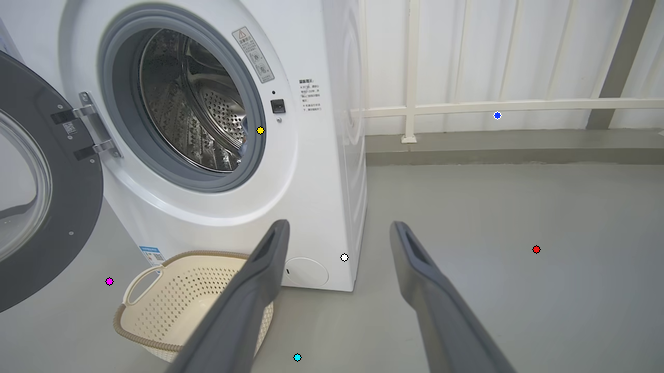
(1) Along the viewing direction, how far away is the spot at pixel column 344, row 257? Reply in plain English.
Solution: About 20.9 in from the camera.
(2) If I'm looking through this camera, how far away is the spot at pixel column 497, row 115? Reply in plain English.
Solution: The camera is 44.6 in from the spot at pixel column 497, row 115.
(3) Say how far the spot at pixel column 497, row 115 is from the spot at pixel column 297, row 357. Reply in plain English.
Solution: ~48.0 in
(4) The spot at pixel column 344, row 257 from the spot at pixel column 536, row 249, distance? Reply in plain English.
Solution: 20.8 in or so.
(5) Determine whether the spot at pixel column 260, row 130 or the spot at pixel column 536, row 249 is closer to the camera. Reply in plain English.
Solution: The spot at pixel column 260, row 130 is closest.
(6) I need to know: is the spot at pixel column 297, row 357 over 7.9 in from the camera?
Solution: yes
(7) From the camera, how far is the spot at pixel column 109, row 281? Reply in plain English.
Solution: Close to 29.0 in.
